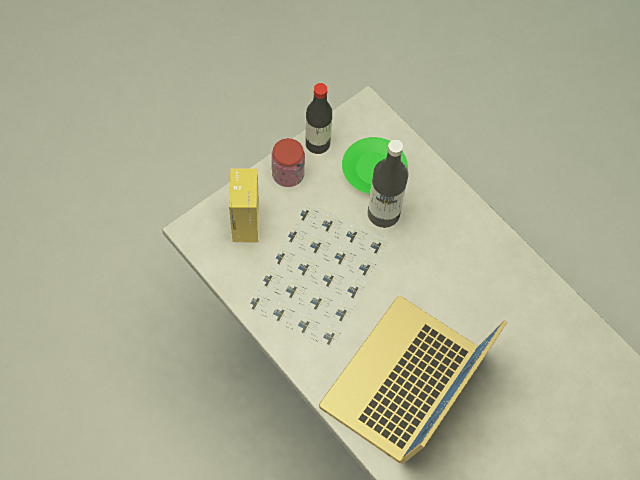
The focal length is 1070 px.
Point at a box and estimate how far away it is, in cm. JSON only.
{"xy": [244, 205], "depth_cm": 227.7}
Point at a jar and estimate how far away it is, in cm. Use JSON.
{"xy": [288, 162], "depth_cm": 240.3}
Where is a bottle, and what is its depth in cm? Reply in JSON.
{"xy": [388, 188], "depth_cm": 229.0}
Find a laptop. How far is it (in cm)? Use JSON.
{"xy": [404, 379], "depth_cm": 228.6}
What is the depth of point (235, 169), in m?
2.315
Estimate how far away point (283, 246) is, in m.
2.429
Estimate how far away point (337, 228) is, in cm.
245.3
